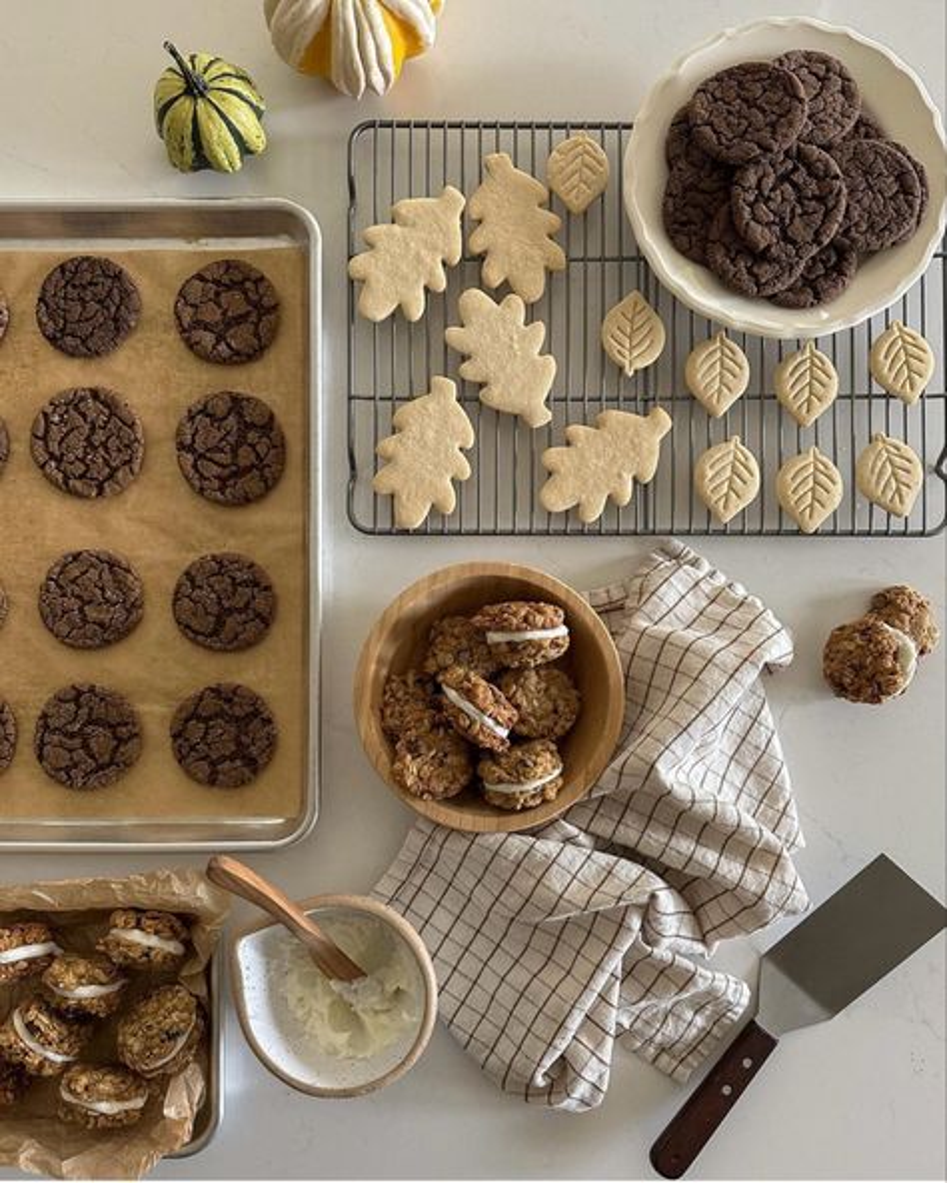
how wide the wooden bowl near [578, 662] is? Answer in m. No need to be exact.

I'd put it at 0.17 metres.

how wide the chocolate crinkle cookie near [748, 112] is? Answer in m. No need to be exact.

I'd put it at 0.07 metres.

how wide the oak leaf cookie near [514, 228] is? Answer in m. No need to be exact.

I'd put it at 0.06 metres.

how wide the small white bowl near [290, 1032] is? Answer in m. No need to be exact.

I'd put it at 0.13 metres.

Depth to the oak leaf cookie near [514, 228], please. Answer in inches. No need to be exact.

Around 50 inches.

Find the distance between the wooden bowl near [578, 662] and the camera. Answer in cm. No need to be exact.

124 centimetres or so.

